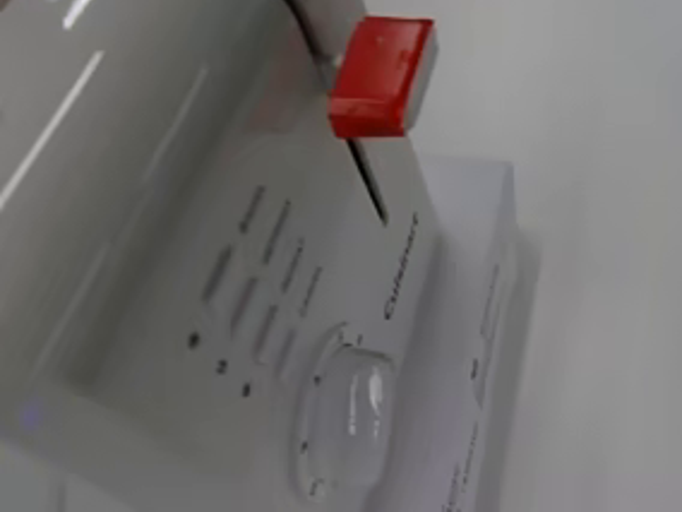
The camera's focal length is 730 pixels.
object width the lever at column 380, row 75 ... 0.021 m.
more remote of the round knob at column 349, row 409 and the lever at column 380, row 75 ... The round knob.
Distance (the lever at column 380, row 75, the round knob at column 349, row 409) ... 0.100 m.
